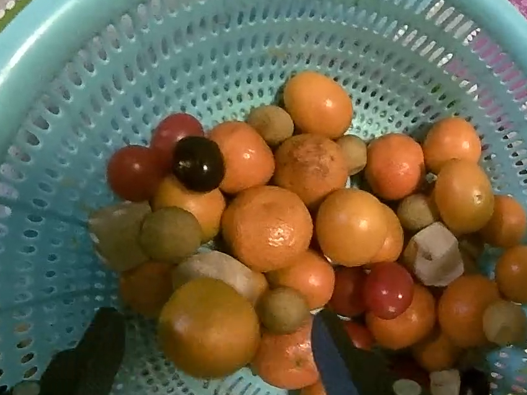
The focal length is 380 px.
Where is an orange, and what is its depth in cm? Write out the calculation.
Location: (266, 224)
Endpoints: (236, 257), (297, 196)
Size in the image = √((297 − 236)² + (257 − 196)²) = 86 px
Physical size ≈ 4.1 cm
Depth = focal length × physical size ÷ size in the image = 380 × 4.1 ÷ 86 = 18.1 cm
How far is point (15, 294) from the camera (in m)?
0.132
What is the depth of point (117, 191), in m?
0.176
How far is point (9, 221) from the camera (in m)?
0.123
